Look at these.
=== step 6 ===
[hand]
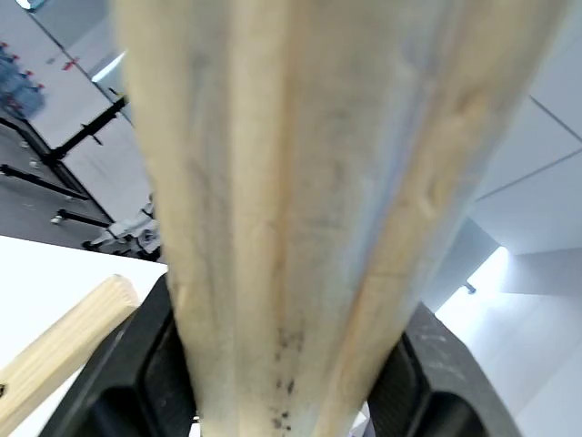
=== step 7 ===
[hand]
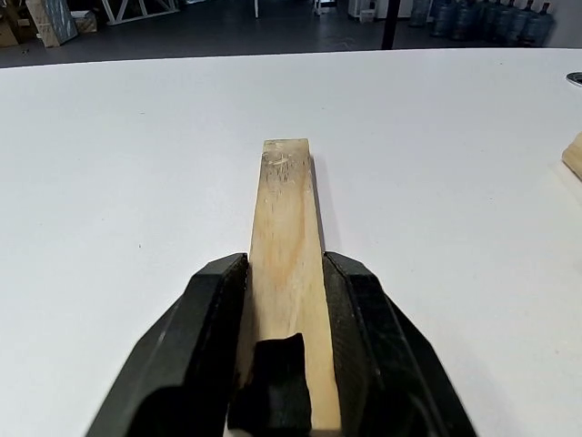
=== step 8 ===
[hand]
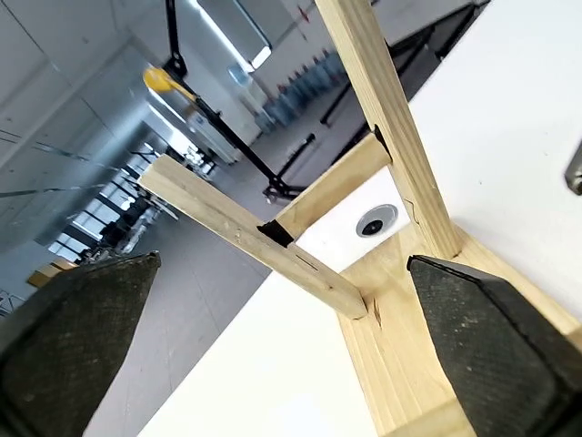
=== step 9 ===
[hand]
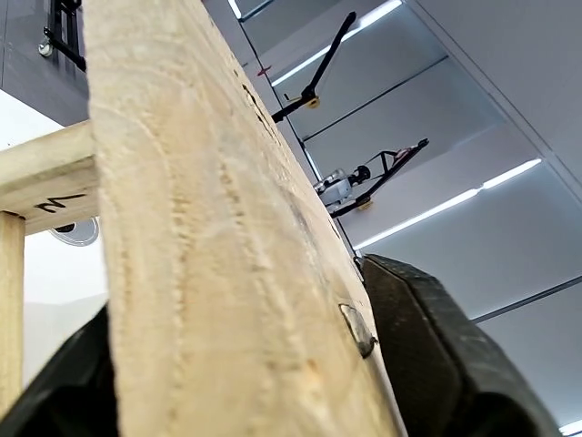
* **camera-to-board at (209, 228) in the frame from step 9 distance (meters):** 0.053
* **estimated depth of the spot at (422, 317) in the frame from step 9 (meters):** 0.061
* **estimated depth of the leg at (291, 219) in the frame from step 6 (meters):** 0.043
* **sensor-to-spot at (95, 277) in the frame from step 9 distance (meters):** 0.284
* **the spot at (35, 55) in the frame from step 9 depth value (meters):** 1.341
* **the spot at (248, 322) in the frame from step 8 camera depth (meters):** 0.381
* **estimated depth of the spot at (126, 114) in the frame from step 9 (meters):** 0.060
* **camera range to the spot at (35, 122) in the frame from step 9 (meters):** 0.295
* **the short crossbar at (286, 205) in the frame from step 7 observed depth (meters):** 0.116
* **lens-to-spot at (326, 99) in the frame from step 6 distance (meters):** 0.035
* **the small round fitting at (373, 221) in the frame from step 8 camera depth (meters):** 0.339
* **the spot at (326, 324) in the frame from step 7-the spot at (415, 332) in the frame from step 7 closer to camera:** spot at (415, 332) in the frame from step 7
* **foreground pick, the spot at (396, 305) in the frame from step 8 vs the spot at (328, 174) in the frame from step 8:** spot at (328, 174) in the frame from step 8
